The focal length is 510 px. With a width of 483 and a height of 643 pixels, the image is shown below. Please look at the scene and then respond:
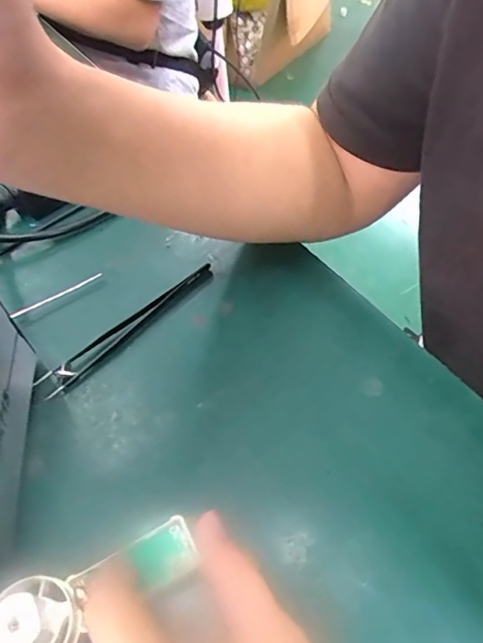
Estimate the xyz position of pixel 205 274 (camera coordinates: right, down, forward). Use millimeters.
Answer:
(-25, -33, 351)

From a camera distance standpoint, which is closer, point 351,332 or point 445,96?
point 445,96

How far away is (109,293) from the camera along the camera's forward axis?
14.52 inches

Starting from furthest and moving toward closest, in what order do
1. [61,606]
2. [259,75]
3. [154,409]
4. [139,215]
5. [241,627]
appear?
[259,75] → [154,409] → [139,215] → [61,606] → [241,627]

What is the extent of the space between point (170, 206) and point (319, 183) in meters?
0.105

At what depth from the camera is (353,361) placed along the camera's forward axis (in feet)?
0.978

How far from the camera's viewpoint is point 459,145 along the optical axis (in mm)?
274

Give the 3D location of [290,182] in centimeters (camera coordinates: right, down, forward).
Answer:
(2.9, -8.4, 30.5)

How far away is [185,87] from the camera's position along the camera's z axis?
2.751ft

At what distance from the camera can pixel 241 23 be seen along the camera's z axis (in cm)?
177.4

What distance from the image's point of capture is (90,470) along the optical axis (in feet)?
0.914

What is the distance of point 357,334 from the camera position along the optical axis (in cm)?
30.5

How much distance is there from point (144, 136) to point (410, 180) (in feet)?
0.645

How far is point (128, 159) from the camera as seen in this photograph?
0.746ft

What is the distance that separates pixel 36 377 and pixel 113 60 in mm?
586

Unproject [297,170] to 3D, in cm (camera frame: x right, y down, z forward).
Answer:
(3.4, -9.1, 30.4)

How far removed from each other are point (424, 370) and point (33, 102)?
23.7 cm

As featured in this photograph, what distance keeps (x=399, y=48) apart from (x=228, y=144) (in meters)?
0.104

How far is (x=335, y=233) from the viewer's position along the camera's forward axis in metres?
0.369

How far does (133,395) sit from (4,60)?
0.185 m

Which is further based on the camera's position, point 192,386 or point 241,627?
point 192,386

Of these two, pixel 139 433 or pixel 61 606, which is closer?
pixel 61 606

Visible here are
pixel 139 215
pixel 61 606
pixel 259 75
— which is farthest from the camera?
pixel 259 75
